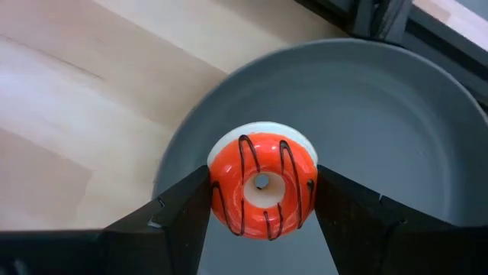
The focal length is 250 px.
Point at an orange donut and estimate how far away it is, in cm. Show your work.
Pixel: (261, 212)
Endpoints: (262, 132), (262, 238)
Span in pixels = 238 - 132 = 106 px
Real span: about 4.2 cm
Distance = focal length * real span / span in pixels = 250 * 4.2 / 106 = 9.9 cm
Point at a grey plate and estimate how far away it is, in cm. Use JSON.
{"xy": [390, 119], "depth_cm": 14.4}
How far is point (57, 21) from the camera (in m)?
0.132
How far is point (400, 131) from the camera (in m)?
0.146
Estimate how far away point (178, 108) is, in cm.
14.3
